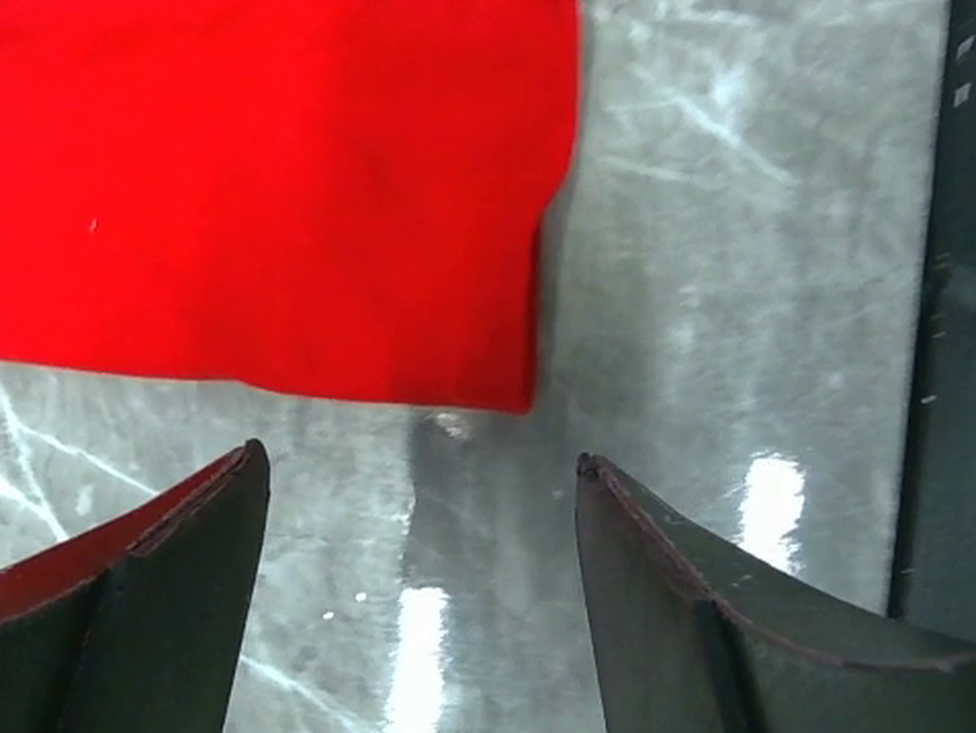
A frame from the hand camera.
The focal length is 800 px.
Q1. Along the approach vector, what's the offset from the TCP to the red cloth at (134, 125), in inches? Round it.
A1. 5 in

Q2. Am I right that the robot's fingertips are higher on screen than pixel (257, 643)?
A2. yes

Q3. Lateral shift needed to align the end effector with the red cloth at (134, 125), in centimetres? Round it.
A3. left by 9 cm

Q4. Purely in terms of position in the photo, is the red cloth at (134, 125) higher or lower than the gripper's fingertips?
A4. higher

